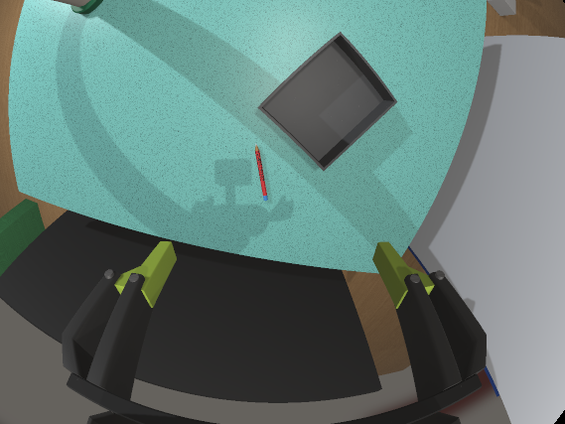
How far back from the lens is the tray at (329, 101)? about 30.1 centimetres
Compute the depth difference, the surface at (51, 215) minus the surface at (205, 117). about 102.2 centimetres
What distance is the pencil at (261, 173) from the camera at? about 34.7 centimetres
